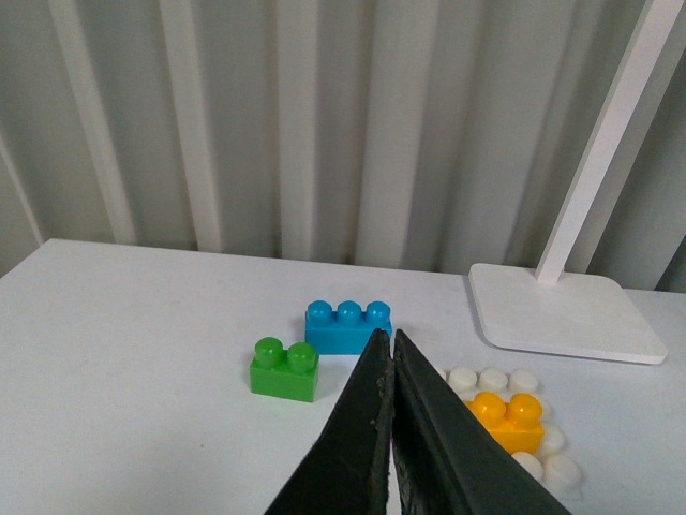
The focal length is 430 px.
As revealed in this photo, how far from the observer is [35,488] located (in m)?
0.347

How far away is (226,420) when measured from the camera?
16.10 inches

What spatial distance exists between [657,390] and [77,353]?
2.143 feet

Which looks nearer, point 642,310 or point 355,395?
point 355,395

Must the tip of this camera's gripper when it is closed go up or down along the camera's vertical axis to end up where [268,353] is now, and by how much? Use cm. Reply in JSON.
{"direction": "down", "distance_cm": 6.7}

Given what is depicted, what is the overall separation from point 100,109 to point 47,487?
0.465 metres

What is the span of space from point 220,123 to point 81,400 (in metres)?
0.381

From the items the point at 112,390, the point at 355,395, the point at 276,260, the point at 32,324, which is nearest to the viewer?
the point at 355,395

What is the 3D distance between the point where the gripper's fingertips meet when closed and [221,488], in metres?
0.322

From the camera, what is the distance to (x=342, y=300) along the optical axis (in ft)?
1.906

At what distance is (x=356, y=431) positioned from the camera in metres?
0.066

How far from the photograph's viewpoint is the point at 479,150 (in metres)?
0.591

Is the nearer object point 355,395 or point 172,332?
point 355,395

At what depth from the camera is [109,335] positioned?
1.632 feet

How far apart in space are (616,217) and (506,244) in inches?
6.83

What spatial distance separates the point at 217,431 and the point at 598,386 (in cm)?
41.4

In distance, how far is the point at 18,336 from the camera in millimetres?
486

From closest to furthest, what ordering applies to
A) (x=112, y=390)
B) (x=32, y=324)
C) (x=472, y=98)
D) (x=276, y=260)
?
1. (x=112, y=390)
2. (x=32, y=324)
3. (x=472, y=98)
4. (x=276, y=260)

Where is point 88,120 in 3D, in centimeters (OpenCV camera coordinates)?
(-35.5, -20.0, 59.4)

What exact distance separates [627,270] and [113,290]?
75.8cm

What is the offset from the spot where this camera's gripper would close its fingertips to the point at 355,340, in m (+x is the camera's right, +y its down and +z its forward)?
(0.005, 0.067, 0.374)

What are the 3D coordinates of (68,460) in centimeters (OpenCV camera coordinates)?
(-23.8, 17.1, 36.8)

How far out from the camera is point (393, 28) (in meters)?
0.511

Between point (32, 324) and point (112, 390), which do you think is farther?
point (32, 324)

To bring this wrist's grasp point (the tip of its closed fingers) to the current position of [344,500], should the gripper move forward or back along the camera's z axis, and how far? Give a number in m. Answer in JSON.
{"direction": "back", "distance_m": 0.046}

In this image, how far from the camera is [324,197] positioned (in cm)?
65.3

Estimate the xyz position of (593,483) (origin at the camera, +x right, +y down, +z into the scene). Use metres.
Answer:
(0.224, 0.195, 0.377)
